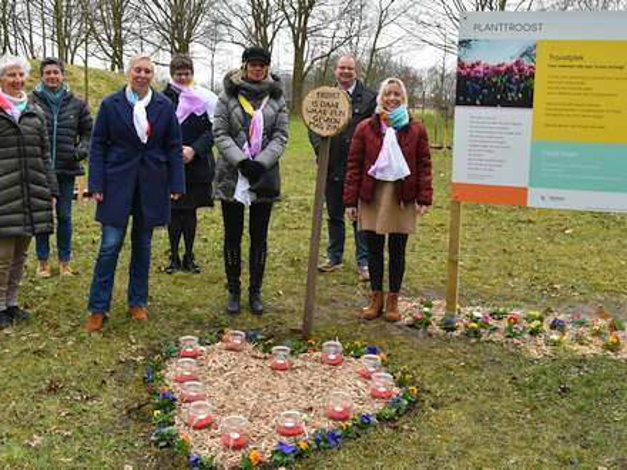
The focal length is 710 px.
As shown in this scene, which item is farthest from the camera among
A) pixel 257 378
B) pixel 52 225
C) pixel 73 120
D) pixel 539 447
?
pixel 73 120

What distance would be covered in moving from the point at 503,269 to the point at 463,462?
4.60 m

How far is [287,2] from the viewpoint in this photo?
123 ft

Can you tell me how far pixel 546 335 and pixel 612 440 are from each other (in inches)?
68.7

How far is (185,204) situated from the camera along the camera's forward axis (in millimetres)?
6996

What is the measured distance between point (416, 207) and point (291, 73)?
35.8 meters

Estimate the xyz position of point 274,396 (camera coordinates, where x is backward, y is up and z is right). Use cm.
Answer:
(-440, -100, -24)

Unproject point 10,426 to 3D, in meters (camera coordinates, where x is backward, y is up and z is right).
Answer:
(-3.94, -1.07, -1.69)

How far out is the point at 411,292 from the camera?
7.04 metres

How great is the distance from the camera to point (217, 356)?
197 inches

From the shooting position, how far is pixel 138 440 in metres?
3.83

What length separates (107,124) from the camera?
5.28m

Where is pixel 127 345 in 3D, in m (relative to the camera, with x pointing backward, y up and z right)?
(-5.25, -0.82, -1.38)

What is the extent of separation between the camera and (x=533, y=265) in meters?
8.26

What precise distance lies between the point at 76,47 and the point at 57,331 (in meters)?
24.6

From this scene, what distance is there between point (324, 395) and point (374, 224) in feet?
6.01

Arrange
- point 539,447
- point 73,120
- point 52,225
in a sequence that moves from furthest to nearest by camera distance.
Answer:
point 73,120 > point 52,225 > point 539,447

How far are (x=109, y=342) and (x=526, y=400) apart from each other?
9.77 ft

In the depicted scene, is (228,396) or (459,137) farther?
(459,137)

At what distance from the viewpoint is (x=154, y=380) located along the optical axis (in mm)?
4574

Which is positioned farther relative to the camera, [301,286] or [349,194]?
[301,286]

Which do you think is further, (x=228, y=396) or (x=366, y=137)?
(x=366, y=137)

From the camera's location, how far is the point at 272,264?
7.97 m
